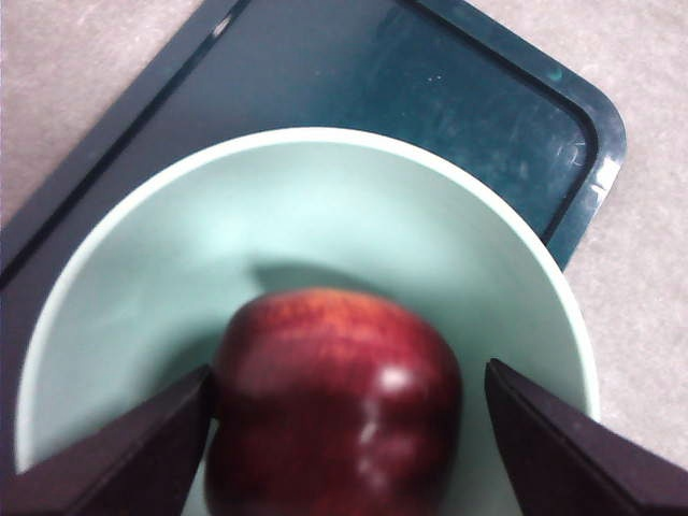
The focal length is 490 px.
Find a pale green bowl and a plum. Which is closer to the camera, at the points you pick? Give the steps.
Pale green bowl: pixel (323, 194), depth: about 13.2 cm
Plum: pixel (333, 409), depth: about 9.9 cm
Compare the depths: 9.9 < 13.2
Closer to the camera: plum
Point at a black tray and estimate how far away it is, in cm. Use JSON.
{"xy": [430, 75], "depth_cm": 18.4}
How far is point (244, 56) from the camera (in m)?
0.178
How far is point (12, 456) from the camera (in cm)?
14.6
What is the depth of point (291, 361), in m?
0.102
